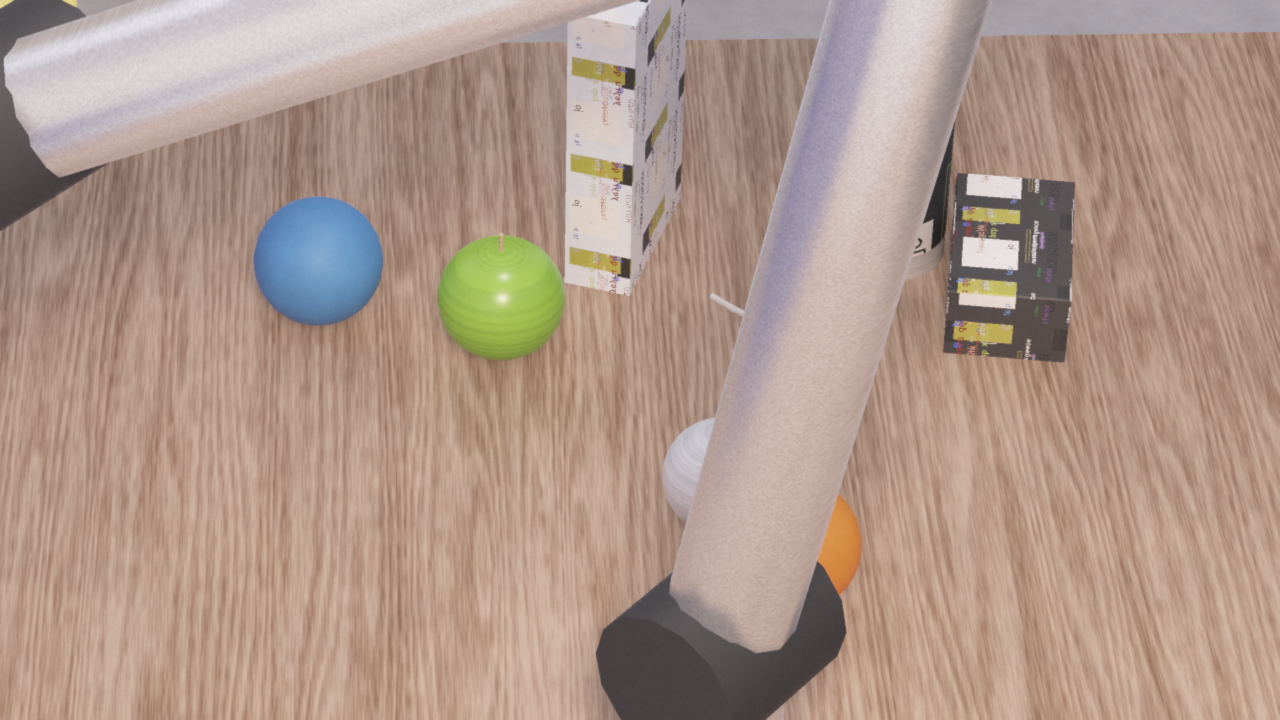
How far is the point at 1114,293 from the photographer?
2071 mm

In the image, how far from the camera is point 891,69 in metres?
1.413

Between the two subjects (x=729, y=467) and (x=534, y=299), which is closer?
(x=729, y=467)

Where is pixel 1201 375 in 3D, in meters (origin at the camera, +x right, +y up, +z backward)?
(0.289, -0.008, -2.018)

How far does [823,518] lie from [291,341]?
1.643ft

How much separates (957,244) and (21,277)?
1.611 feet

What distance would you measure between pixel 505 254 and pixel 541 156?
0.183m

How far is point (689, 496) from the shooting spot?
1879mm

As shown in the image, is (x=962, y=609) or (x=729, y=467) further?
(x=962, y=609)

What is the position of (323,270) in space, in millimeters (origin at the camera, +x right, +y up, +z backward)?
(-161, 45, -1991)

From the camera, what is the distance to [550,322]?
1992 mm

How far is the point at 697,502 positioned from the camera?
1.609 m

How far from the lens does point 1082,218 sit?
212.4 centimetres

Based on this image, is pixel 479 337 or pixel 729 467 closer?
pixel 729 467

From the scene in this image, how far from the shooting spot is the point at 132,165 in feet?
7.033

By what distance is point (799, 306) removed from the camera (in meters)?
1.502

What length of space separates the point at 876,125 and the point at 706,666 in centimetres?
29.5
